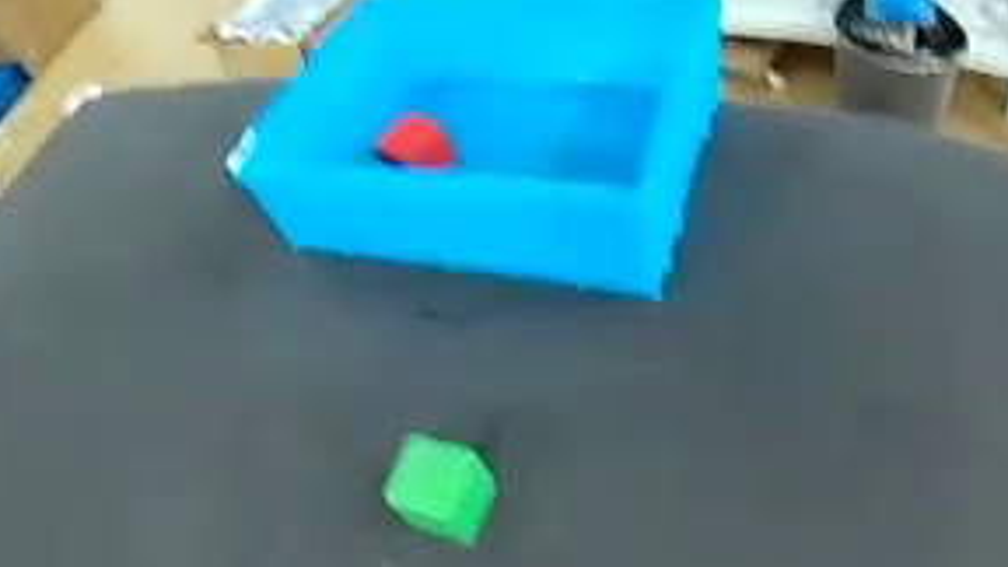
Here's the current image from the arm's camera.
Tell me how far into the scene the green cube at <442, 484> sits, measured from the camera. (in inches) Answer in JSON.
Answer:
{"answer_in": 11.1}
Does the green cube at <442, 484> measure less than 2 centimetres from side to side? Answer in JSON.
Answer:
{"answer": false}
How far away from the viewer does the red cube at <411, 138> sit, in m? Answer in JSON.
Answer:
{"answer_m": 0.387}
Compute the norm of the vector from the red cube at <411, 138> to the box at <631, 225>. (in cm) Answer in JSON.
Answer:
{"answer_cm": 16.0}
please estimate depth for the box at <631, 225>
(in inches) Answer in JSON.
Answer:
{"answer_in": 11.6}
